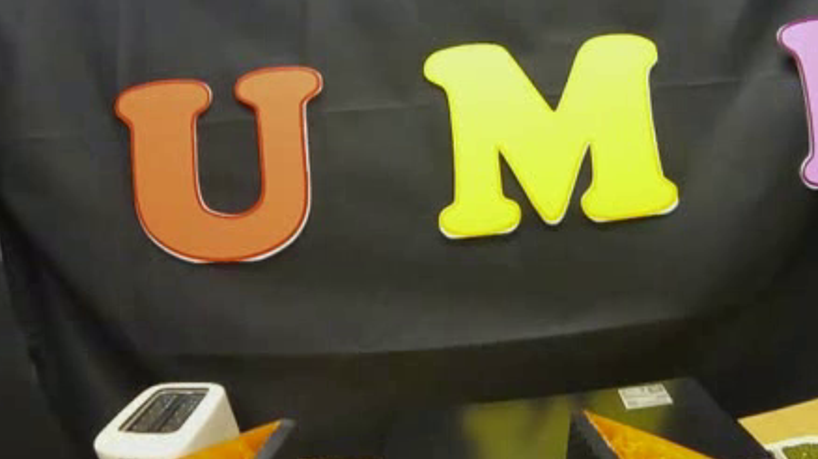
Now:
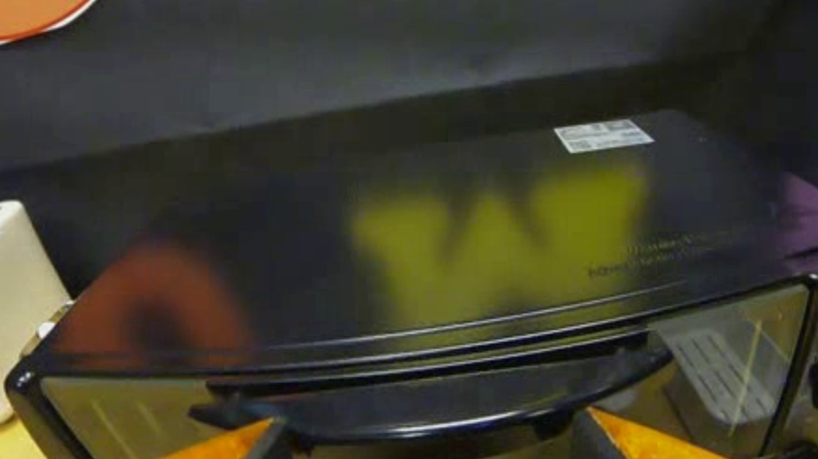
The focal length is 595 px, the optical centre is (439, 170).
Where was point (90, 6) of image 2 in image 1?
[280, 250]
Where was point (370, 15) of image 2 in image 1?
[489, 278]
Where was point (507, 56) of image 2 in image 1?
[584, 312]
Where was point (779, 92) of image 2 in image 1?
[779, 325]
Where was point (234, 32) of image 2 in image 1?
[394, 284]
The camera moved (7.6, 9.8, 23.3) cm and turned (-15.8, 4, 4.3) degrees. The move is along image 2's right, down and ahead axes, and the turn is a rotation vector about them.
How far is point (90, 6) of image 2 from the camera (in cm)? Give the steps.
In image 1: (280, 250)
Lens distortion: too large to triangulate
Depth ≈ 45.3 cm
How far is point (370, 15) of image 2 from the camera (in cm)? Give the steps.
In image 1: (489, 278)
Lens distortion: too large to triangulate
Depth ≈ 48.5 cm
